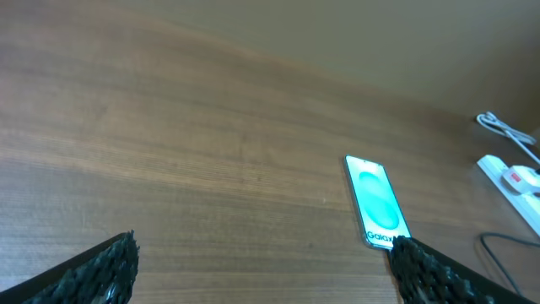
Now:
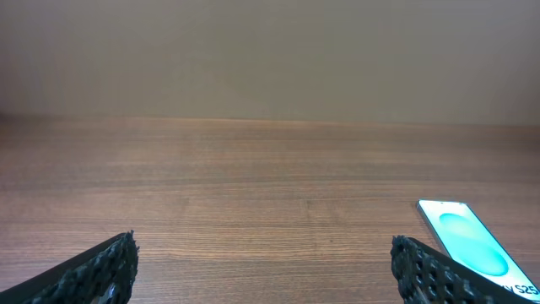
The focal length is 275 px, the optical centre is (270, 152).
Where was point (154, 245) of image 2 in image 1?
[56, 151]
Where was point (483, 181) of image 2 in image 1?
[400, 149]
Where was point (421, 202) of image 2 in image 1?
[348, 157]
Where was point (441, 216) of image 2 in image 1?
[361, 174]
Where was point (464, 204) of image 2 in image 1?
[381, 167]
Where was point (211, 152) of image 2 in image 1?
[143, 58]
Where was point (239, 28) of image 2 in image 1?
out of view
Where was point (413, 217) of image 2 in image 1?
[338, 170]
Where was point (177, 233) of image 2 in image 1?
[88, 143]
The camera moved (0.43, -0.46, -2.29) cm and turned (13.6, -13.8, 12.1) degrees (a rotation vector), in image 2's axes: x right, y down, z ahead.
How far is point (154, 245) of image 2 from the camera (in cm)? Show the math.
Match in image 1: (56, 151)
Lens distortion: small
With the camera's turn undone = (56, 151) rotated by (-13.6, 13.8, -12.1) degrees = (151, 247)
Disparity in x = 151 - 154 = -3 px, too small to triangulate
Depth ~ 30.8 cm
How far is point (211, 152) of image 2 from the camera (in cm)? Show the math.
Match in image 1: (143, 58)
Lens distortion: small
With the camera's turn undone = (143, 58) rotated by (-13.6, 13.8, -12.1) degrees = (212, 149)
Disparity in y = 149 - 152 = -3 px, too small to triangulate
Depth ~ 49.5 cm
